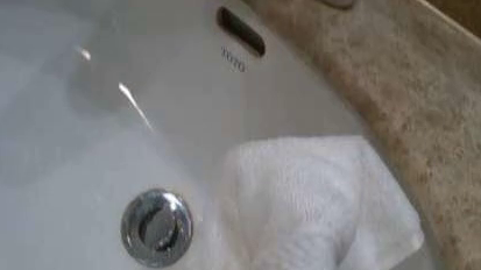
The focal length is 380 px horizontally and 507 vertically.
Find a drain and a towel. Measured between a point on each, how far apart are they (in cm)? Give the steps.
Drain: pixel (156, 226), depth ≈ 34.1 cm
Towel: pixel (311, 201), depth ≈ 18.6 cm
Difference in the image plane ≈ 13.0 cm
Depth difference = 34.1 − 18.6 = 15.5 cm
Distance = √(difference in the image plane² + depth difference²) = √(13.0² + 15.5²) = 20.2 cm
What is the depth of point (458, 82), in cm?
28.8
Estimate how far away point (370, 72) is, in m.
0.265
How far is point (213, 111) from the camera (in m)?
0.347
